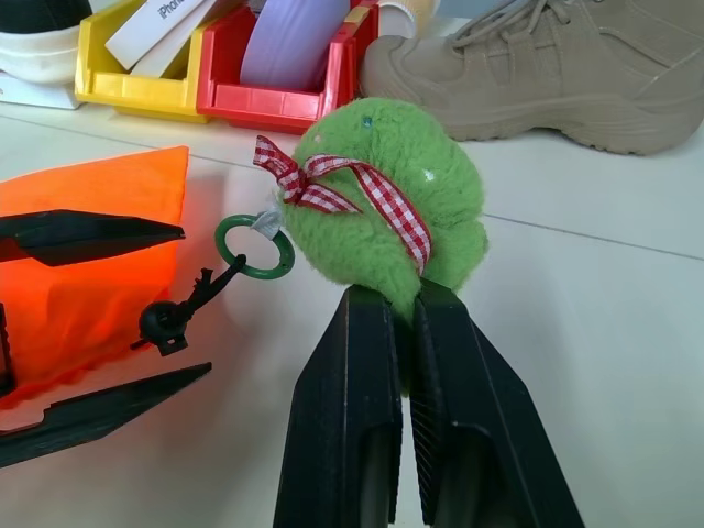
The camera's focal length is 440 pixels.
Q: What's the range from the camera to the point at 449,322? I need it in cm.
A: 7 centimetres
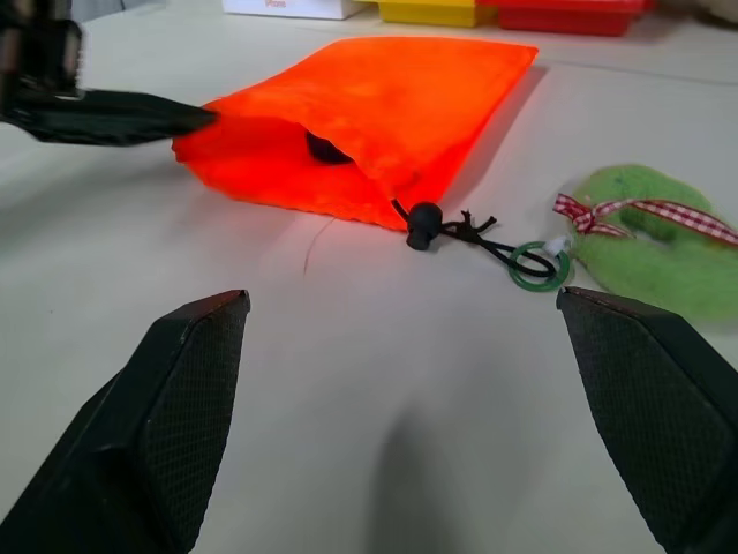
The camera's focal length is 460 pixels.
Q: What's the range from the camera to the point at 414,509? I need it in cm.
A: 12 centimetres
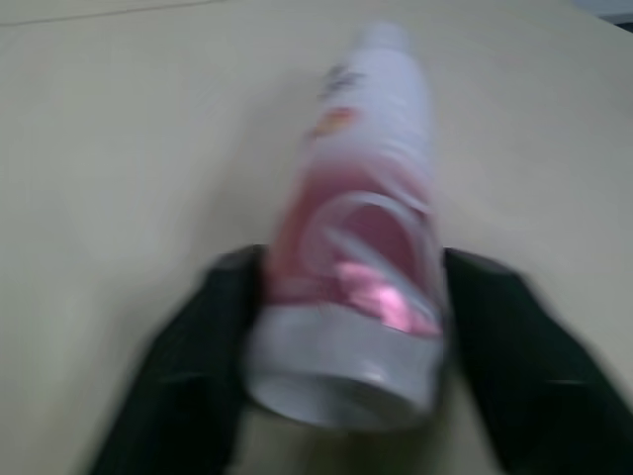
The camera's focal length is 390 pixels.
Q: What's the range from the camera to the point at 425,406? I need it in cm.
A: 7 centimetres
